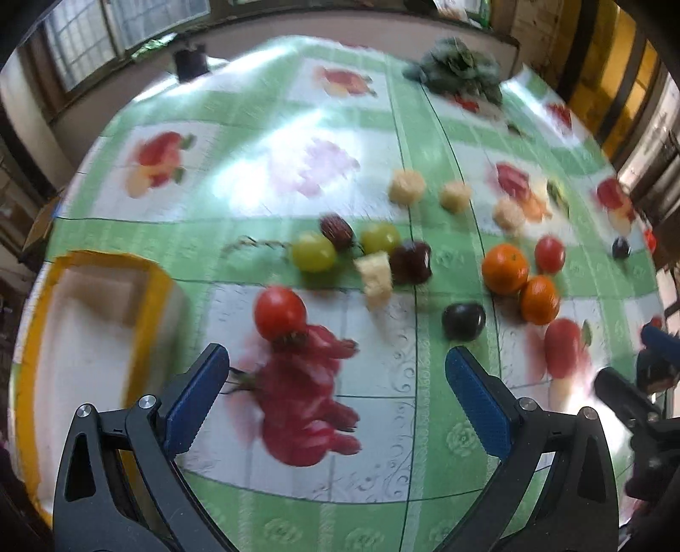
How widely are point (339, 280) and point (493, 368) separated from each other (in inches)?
4.80

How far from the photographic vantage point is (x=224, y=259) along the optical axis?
186mm

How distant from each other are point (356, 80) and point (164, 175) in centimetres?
30.7

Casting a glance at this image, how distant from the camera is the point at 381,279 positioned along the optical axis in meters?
0.14

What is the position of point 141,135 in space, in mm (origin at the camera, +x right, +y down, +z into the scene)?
(-245, -179, 224)

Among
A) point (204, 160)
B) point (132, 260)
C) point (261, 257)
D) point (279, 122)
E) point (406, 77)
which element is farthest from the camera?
point (406, 77)

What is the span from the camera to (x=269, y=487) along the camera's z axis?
0.372ft

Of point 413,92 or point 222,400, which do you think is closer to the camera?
point 222,400

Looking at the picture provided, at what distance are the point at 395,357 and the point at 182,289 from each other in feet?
0.52

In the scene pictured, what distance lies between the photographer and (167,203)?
21.5 cm

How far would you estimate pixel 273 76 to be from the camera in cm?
28.4

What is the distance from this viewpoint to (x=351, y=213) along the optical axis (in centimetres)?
20.1

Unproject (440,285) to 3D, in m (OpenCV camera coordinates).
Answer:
(0.072, 0.005, 0.173)

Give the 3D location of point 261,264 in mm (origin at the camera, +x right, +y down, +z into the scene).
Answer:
(-54, -9, 182)

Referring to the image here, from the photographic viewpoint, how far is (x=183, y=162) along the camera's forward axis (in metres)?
0.23

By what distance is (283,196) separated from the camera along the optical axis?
0.21 metres

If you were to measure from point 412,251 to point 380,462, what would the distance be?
129mm

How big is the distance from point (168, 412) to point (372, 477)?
117 mm

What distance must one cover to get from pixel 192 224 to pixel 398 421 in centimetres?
22.1

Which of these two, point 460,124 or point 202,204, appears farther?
point 460,124

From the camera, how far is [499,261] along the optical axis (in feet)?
0.50

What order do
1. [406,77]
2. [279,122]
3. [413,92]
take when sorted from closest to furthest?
[279,122] → [413,92] → [406,77]

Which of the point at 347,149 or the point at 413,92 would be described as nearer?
the point at 347,149
